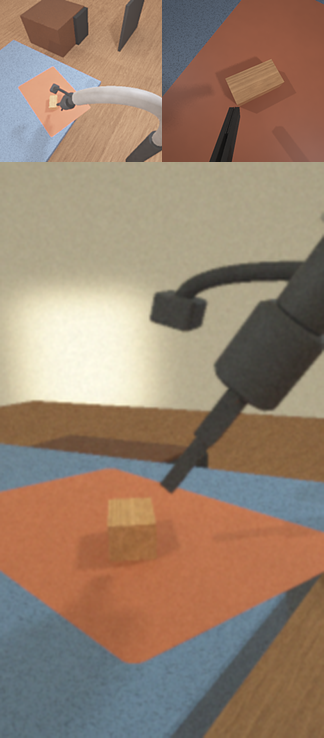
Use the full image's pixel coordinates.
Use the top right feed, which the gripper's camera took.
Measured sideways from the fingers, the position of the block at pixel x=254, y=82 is 2 cm right.
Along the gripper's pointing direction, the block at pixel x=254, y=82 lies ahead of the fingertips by 5 cm.
